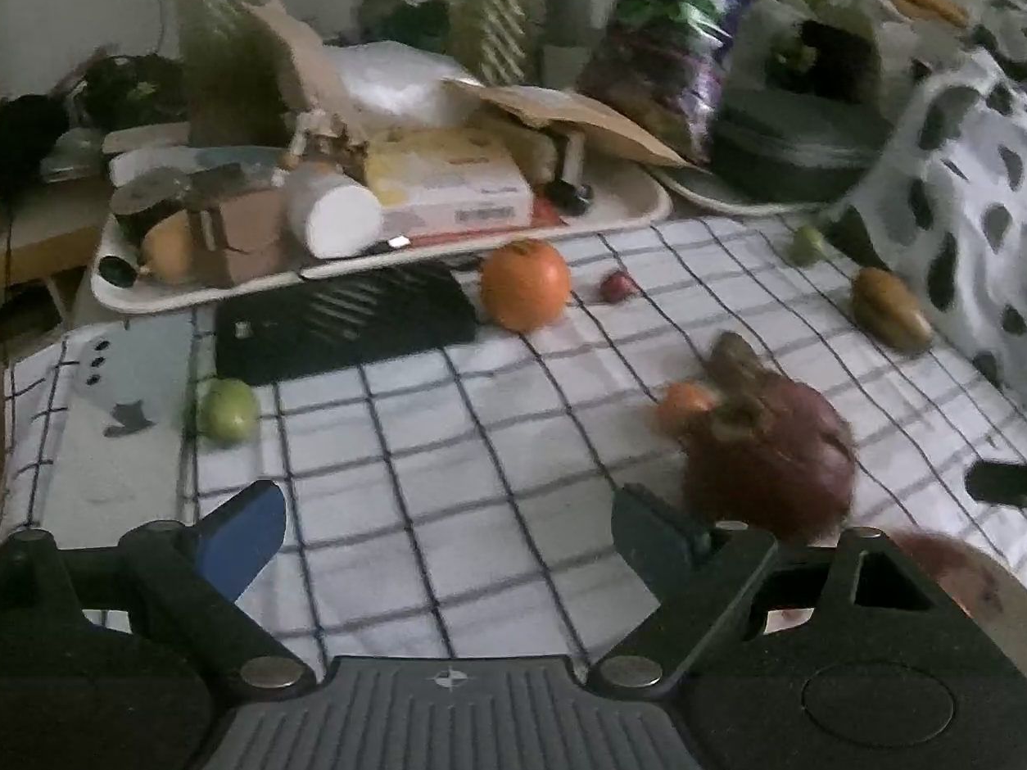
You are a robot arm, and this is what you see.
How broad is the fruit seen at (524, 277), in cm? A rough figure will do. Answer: Roughly 5 cm
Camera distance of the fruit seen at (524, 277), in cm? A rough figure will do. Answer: Roughly 32 cm
